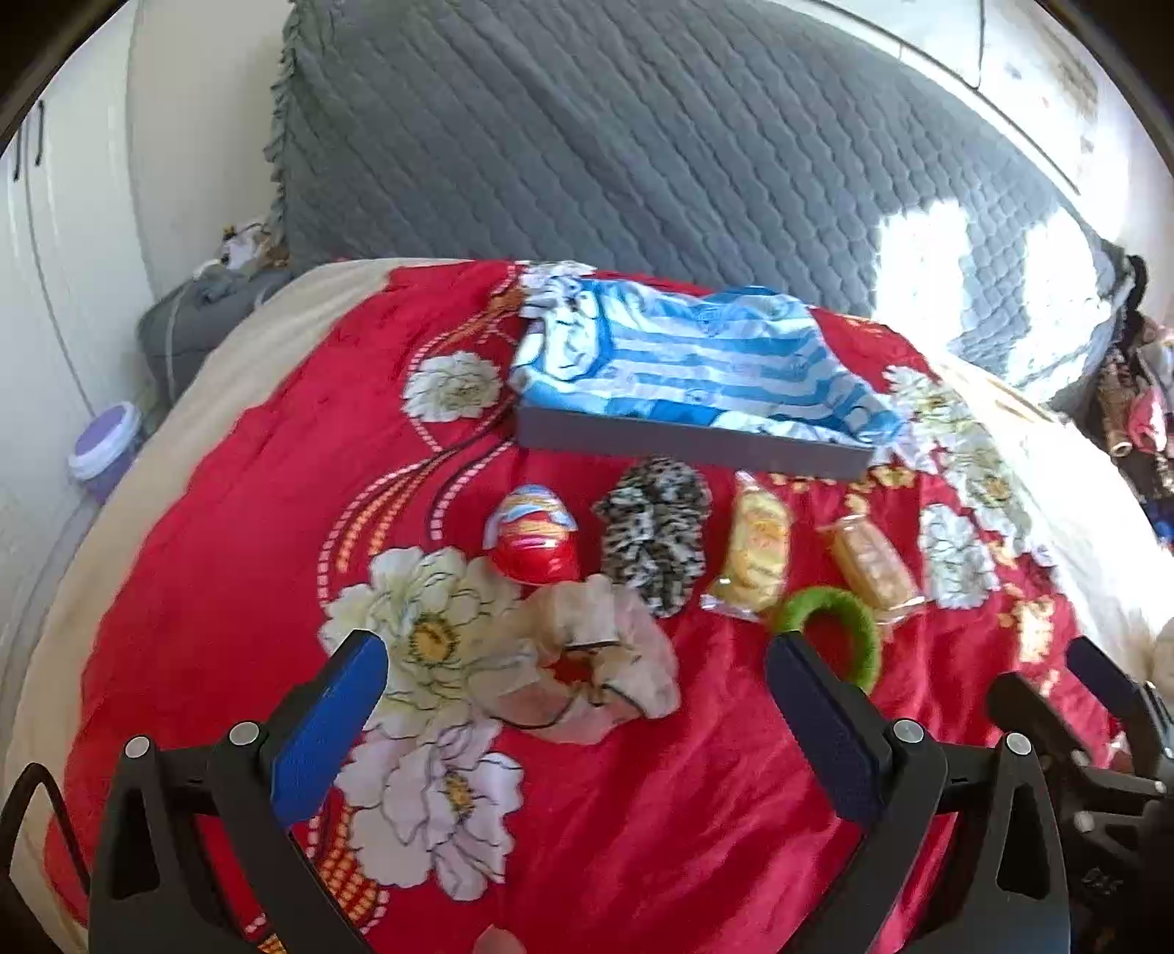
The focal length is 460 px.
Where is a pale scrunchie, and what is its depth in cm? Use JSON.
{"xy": [630, 660], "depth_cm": 20.5}
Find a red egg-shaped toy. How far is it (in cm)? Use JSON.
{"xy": [533, 539], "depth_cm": 26.5}
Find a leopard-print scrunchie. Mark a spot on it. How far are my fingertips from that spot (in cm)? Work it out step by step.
Where the fingertips would meet: at (579, 621), depth ≈ 13.1 cm
Leopard-print scrunchie: at (652, 529), depth ≈ 28.2 cm
Forward = object depth - fingertip depth = 28.2 - 13.1 = 15.1 cm
Right of the fingertips ≈ 4.5 cm
Down from the fingertips ≈ -1.8 cm
Total distance = √(forward² + right² + down²) = √(15.1² + 4.5² + (-1.8)²) = 15.9 cm
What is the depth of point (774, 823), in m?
0.18
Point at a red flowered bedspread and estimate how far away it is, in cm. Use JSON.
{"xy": [660, 792], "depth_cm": 19.6}
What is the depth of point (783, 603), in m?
0.27
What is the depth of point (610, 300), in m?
0.47
